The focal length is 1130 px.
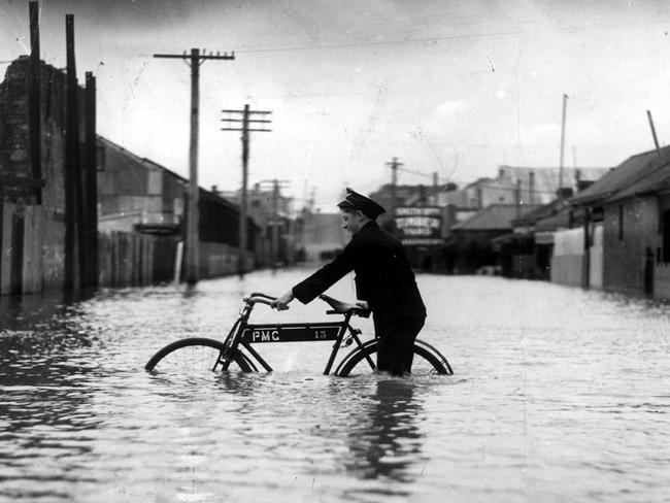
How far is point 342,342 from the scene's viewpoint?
833 centimetres

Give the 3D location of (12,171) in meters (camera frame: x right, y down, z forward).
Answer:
(-9.72, -2.41, 34.00)

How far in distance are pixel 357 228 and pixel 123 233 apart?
101ft

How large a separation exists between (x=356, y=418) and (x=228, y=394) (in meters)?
1.40

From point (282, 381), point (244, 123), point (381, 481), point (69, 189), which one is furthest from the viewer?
point (244, 123)

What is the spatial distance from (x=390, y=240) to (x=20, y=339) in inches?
290

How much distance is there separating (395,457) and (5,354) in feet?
23.3

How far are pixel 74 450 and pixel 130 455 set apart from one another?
0.35 metres

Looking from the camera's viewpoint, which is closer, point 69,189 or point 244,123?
point 69,189

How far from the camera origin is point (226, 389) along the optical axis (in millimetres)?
8398

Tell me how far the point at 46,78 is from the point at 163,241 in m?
11.2

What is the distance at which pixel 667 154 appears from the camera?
43.4 meters

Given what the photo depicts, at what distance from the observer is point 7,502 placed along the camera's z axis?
190 inches

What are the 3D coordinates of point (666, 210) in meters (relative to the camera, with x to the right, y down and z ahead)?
(10.76, -1.32, 36.56)

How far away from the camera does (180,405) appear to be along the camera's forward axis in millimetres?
7777

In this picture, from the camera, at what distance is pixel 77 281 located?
3175 cm

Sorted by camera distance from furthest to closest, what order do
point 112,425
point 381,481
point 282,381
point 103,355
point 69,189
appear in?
point 69,189 > point 103,355 > point 282,381 > point 112,425 > point 381,481

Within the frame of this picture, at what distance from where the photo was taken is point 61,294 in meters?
27.6

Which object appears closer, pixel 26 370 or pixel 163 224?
pixel 26 370

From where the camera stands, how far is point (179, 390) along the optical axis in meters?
8.53

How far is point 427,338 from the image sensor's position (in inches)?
600

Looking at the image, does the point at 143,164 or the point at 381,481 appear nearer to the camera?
the point at 381,481

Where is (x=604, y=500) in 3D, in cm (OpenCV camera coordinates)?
(119, 110, 496)
